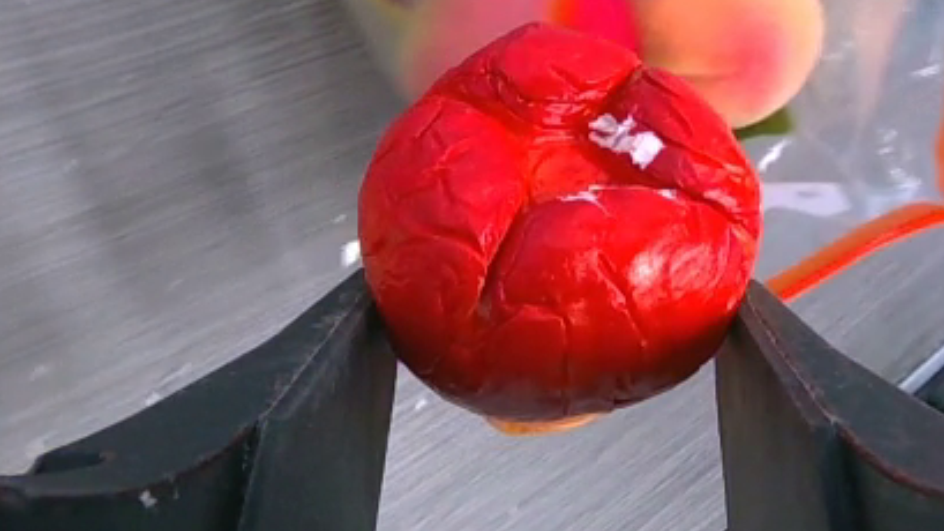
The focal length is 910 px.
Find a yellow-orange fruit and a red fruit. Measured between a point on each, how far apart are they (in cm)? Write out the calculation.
Yellow-orange fruit: pixel (728, 3), depth: about 29.1 cm
Red fruit: pixel (564, 204), depth: about 11.7 cm
Offset across the image: about 8.2 cm
Depth offset = 29.1 - 11.7 = 17.4 cm
Straight-line distance = sqrt(offset across the image^2 + depth offset^2) = sqrt(8.2^2 + 17.4^2) = 19.2 cm
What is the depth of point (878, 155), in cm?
26.5
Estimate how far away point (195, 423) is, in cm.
8.5
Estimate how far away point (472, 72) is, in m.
0.130
